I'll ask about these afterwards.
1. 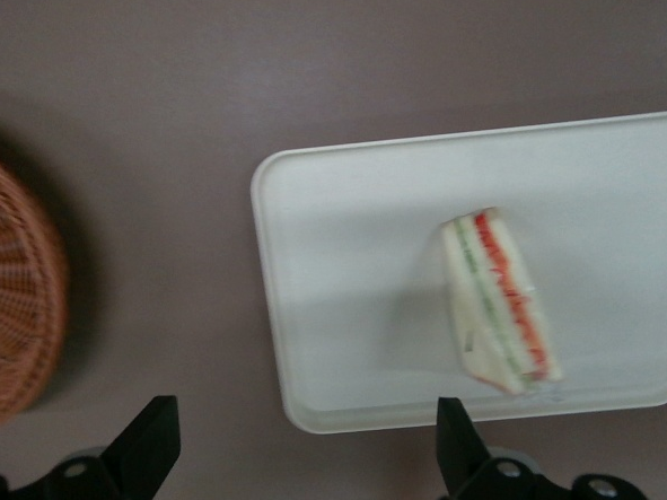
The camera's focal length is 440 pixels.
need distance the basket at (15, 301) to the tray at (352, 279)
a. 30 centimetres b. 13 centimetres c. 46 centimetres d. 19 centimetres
a.
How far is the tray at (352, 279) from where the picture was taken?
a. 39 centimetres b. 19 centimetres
a.
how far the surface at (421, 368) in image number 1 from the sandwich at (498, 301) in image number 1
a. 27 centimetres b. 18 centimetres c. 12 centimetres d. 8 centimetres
c.
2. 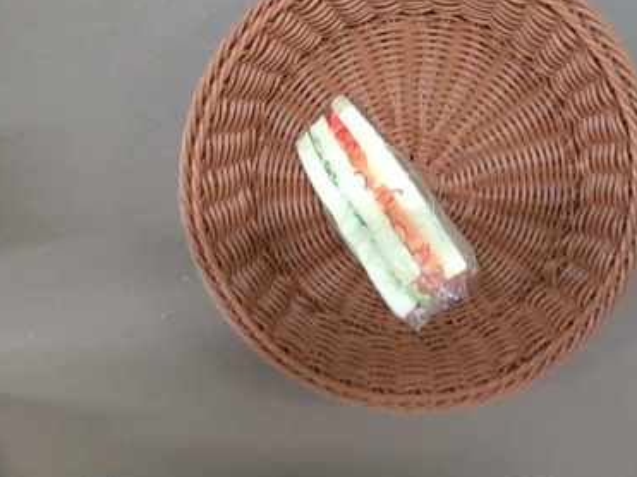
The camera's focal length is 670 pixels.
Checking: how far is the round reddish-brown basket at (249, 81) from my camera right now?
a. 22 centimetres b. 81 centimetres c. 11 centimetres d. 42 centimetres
d.
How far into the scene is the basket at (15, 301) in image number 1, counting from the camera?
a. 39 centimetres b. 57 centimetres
a.
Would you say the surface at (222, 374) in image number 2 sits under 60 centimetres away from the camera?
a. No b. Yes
b.
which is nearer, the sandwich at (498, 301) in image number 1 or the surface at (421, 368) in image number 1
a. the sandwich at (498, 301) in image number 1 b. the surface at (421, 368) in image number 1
a.
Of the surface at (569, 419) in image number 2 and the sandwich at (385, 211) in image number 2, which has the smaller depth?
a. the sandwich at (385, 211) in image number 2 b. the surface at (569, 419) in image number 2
a.
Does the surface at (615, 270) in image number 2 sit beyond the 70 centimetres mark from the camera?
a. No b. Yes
a.
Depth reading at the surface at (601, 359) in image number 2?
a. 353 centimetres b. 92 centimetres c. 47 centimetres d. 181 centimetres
c.
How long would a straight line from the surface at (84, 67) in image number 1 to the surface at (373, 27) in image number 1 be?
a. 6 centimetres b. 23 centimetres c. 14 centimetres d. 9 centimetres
b.
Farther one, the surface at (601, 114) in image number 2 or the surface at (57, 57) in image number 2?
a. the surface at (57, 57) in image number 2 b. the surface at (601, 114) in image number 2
a.
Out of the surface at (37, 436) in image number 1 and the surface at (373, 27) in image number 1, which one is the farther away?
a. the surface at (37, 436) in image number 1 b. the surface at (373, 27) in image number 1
a.
